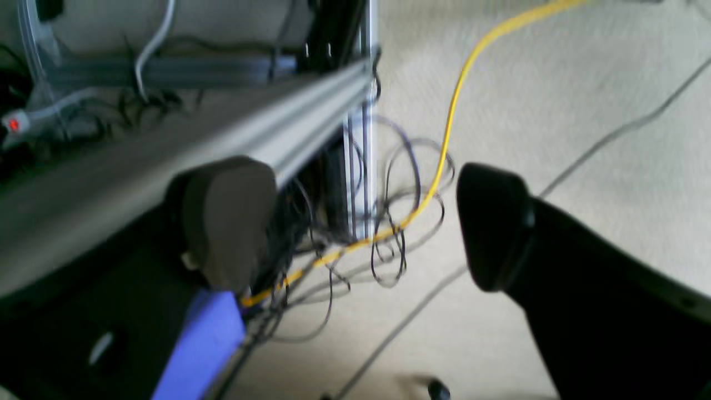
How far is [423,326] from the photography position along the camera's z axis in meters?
0.738

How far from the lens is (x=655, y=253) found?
22.33 inches

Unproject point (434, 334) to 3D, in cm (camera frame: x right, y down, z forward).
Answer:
(19.0, 32.6, 74.2)

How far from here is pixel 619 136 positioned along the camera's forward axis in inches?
19.50

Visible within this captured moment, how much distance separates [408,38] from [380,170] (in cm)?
23.4

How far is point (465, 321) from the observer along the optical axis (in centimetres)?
70.3

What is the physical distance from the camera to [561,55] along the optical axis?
1.521 feet

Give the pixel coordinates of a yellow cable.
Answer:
(445, 145)

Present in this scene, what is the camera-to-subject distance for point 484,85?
500 millimetres

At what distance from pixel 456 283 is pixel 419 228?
0.509 ft

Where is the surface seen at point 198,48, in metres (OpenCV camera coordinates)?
(-0.291, -0.279, 0.555)

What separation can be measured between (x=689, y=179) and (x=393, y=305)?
595 mm

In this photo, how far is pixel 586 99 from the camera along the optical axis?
481mm

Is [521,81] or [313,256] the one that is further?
[313,256]

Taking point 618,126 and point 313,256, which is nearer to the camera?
point 618,126

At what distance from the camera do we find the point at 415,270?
666mm
